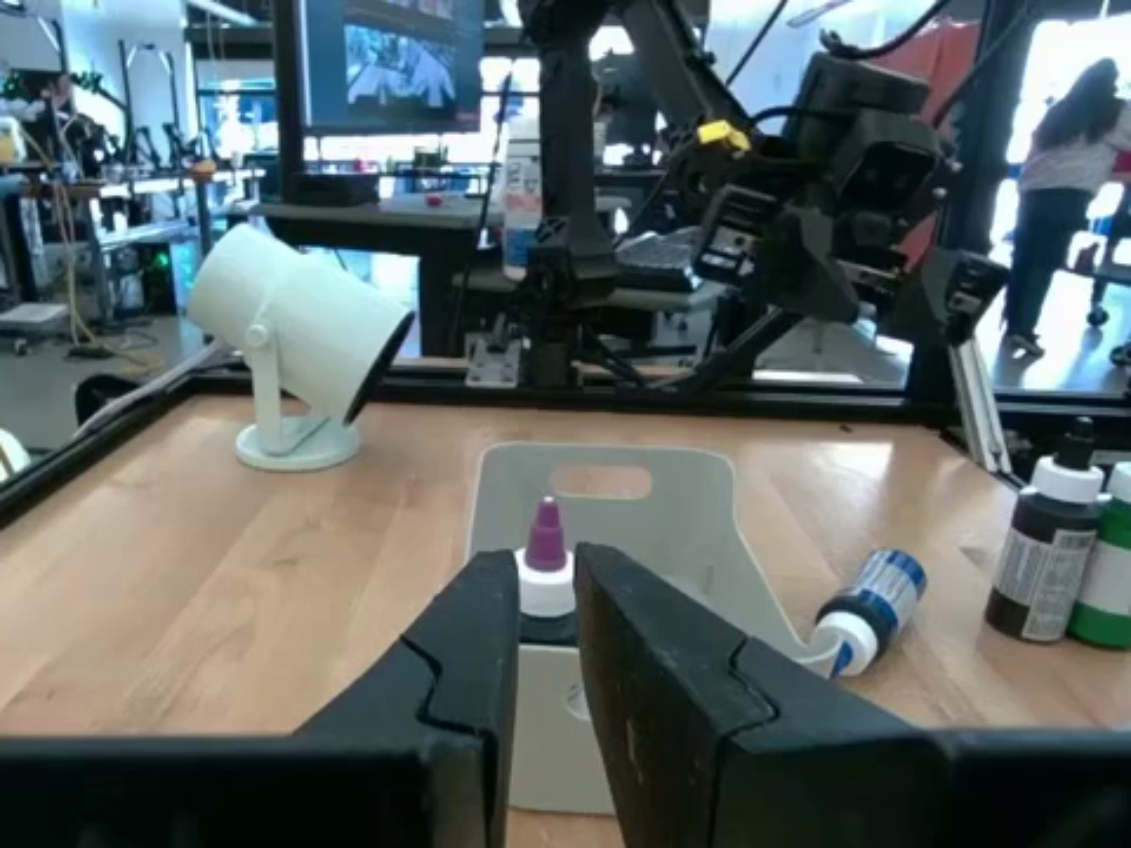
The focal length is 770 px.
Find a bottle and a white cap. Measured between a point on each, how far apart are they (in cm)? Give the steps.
Bottle: at (1056, 517), depth ≈ 38.4 cm
White cap: at (847, 625), depth ≈ 36.7 cm
Gap in the image plane ≈ 12.7 cm
Depth gap = 38.4 − 36.7 = 1.7 cm
Distance = √(gap in the image plane² + depth gap²) = √(12.7² + 1.7²) = 12.8 cm
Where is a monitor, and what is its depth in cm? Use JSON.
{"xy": [392, 50], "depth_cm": 134.9}
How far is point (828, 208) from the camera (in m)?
0.463
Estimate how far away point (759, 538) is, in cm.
51.5
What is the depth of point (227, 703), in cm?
35.9
